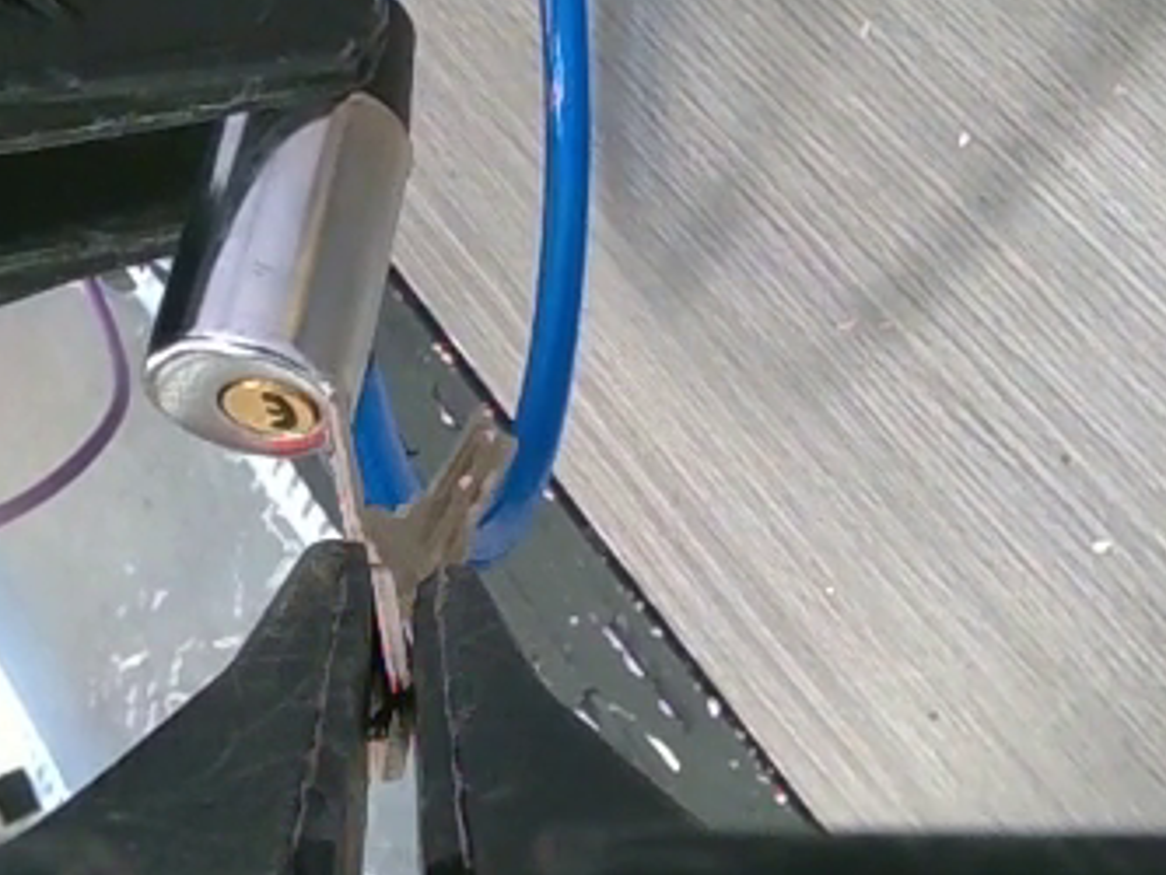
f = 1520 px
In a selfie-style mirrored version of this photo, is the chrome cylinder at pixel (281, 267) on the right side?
Yes.
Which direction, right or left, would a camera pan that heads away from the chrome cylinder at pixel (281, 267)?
Right.
